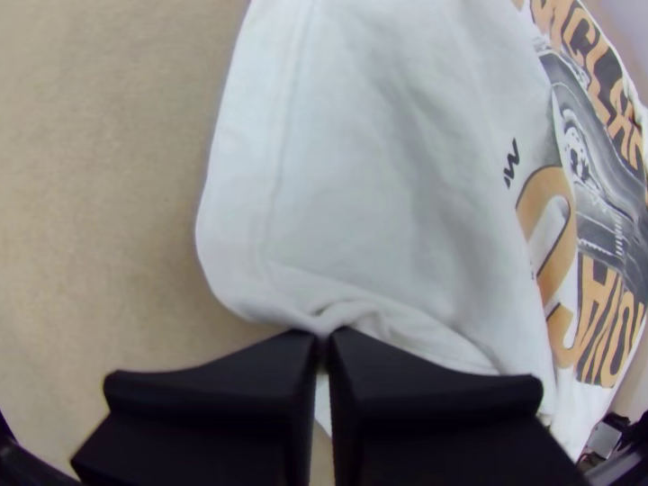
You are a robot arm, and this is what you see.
Is the point at (157, 309) less than 300 millimeters out from the lens? Yes or no? yes
Estimate the distance between the camera and the point at (138, 289). (in millimeters) Reply in plain English. About 111 millimeters.
Please verify whether the lens is less than 67 millimeters from the point at (448, 22). Yes or no? no
Tell me how far into the scene the point at (367, 303) sits, measured from the camera. (in millimeters) Reply in plain English. I'd estimate 126 millimeters.
The point at (520, 113) nearer to the lens than the point at (260, 57)? Yes or no? no
